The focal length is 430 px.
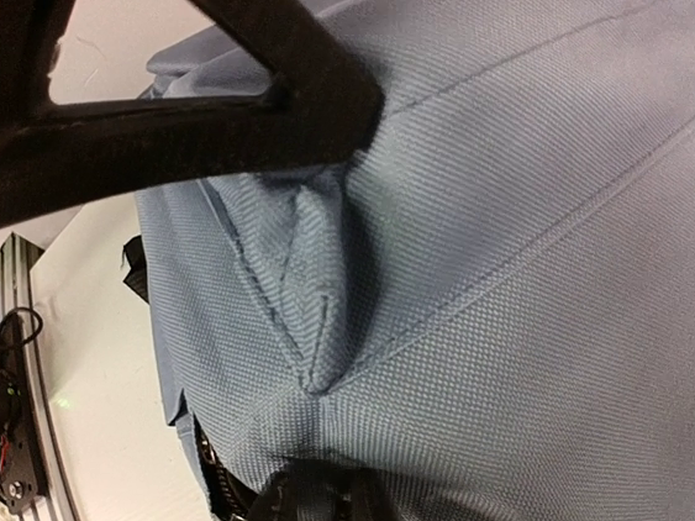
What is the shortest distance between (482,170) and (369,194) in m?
0.023

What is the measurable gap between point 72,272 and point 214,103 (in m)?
0.383

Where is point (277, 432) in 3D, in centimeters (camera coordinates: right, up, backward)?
(-1.4, -3.6, -8.2)

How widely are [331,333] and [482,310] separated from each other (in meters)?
0.030

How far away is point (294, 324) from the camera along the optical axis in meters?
0.082

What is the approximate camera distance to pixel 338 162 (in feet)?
0.253

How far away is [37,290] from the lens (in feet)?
1.210

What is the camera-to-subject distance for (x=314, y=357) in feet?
0.265

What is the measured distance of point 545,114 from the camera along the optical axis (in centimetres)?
8.1

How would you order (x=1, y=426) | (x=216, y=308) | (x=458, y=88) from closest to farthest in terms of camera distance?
1. (x=458, y=88)
2. (x=216, y=308)
3. (x=1, y=426)

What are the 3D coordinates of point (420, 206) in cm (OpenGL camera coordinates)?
(1.4, 1.0, -7.9)

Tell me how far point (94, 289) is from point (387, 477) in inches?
13.32

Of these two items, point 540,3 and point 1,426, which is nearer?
point 540,3

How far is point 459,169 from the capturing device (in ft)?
0.260

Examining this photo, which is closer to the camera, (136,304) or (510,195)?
(510,195)

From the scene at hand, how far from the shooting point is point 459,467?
0.082 meters

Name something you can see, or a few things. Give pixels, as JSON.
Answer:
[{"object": "black zipper", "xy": [225, 500]}]

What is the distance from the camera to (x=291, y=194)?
0.081 m
